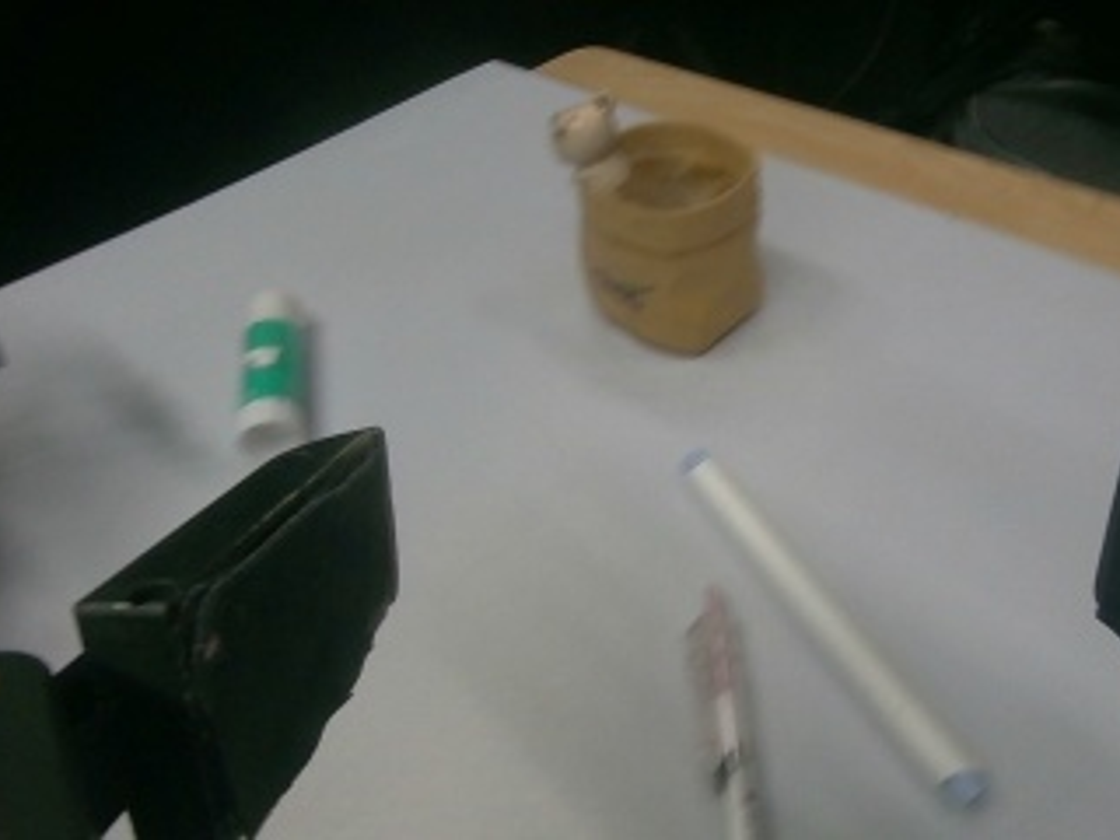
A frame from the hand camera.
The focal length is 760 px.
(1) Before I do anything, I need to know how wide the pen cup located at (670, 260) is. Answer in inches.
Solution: About 2.9 inches, judging by the image.
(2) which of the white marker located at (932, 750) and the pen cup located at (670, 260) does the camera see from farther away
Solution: The farther one is the pen cup.
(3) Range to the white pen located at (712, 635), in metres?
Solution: I'd estimate 0.252 metres.
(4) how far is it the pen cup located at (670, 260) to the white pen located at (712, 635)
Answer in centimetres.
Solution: Straight line: 14.6 centimetres.
